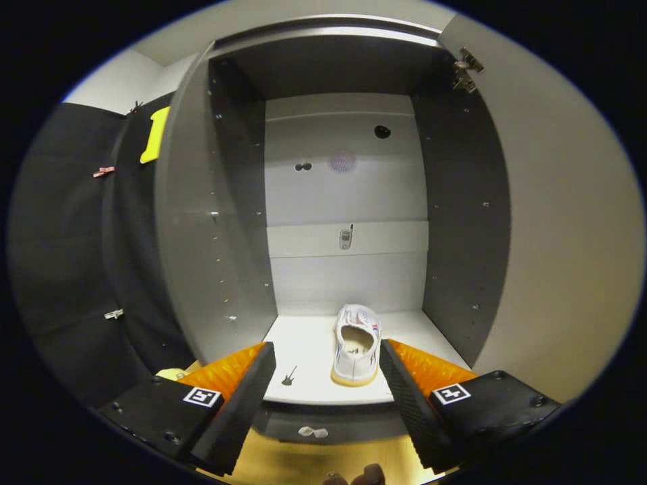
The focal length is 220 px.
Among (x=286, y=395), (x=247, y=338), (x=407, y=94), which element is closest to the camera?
(x=286, y=395)

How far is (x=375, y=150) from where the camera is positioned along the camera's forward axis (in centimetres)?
42.6

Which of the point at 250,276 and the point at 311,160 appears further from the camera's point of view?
the point at 311,160

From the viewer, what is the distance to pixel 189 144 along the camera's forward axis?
7.09 inches

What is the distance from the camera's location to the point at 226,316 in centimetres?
24.7

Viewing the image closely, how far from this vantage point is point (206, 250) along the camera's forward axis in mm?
226

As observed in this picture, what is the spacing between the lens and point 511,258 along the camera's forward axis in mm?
175

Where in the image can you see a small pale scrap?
(312, 432)

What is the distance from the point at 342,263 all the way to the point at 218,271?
26.9 cm

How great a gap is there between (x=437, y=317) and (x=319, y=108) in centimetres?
57.7

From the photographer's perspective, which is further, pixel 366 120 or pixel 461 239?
pixel 366 120

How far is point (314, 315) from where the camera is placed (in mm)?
477

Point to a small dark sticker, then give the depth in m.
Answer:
[289, 377], 0.259 m

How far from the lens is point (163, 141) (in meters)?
0.140

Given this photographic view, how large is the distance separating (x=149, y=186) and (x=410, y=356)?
80.1cm

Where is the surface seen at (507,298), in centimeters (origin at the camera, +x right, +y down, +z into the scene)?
(20.7, 7.0, 17.7)

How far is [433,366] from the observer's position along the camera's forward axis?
8.8 cm

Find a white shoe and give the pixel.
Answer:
[356, 343]

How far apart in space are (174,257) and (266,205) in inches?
12.15

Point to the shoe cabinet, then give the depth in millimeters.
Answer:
(472, 222), 260 millimeters

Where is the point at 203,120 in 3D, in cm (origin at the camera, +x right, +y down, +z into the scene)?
(-14.5, -17.0, 19.6)
